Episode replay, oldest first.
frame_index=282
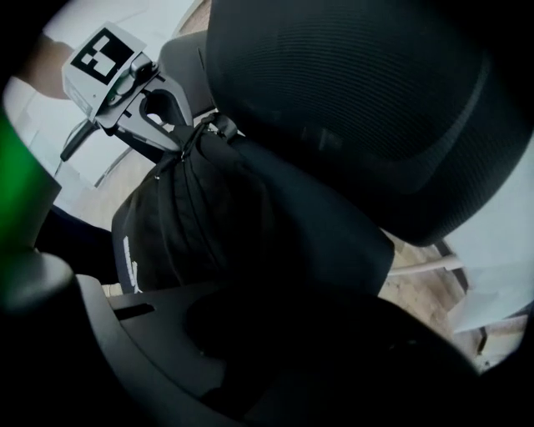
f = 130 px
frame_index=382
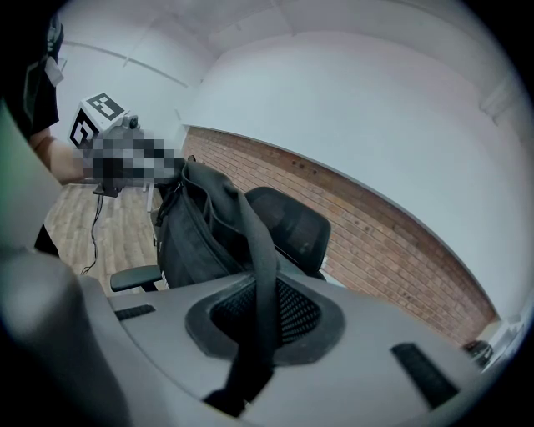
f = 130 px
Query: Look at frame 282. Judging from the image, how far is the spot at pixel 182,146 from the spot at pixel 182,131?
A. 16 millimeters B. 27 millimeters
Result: B.
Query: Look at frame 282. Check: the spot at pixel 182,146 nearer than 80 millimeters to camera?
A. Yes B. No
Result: B.
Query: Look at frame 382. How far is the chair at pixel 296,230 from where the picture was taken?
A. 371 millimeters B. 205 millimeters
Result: A.
